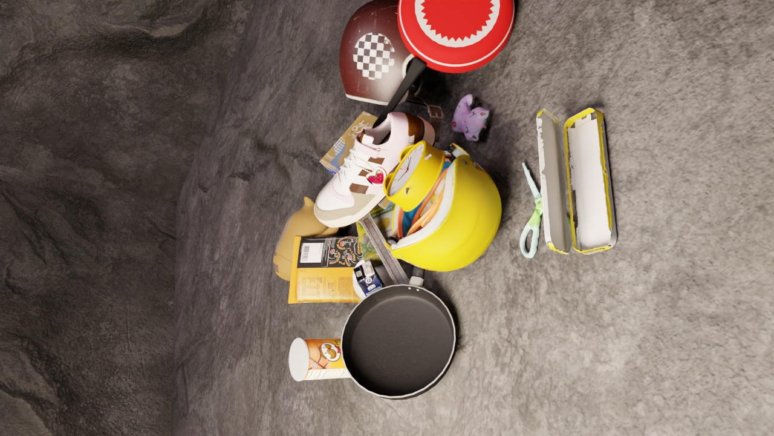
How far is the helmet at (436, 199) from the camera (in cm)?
93.7
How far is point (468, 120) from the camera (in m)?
1.002
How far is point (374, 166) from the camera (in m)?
0.969
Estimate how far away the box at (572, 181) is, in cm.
76.2
